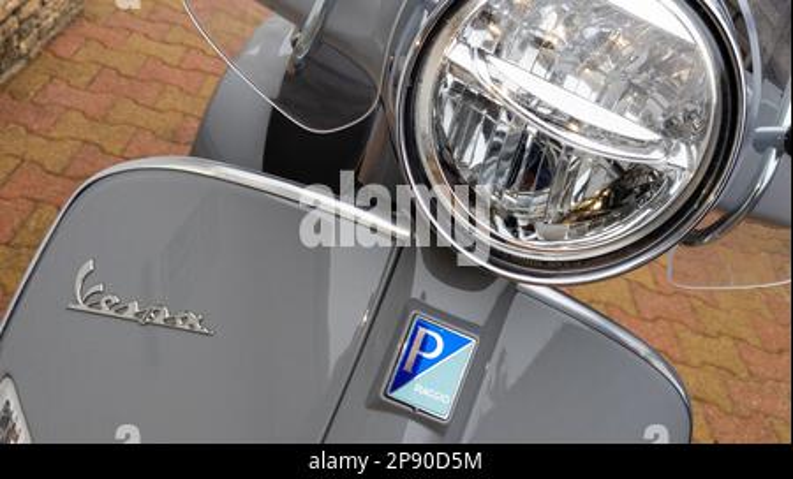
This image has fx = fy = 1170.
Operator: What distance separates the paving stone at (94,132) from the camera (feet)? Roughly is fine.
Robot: Around 8 feet.
